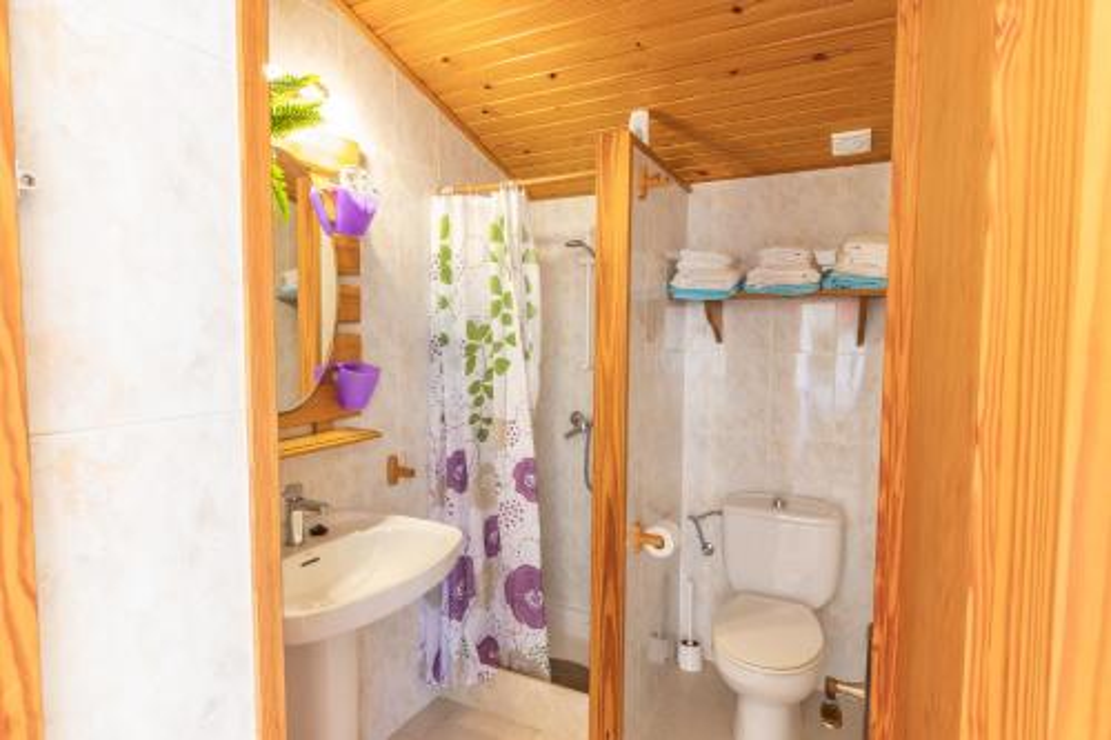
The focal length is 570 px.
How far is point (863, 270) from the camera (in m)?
1.997
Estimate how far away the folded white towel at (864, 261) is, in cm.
201.0
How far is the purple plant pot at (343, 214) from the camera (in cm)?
177.1
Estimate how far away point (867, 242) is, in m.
2.016
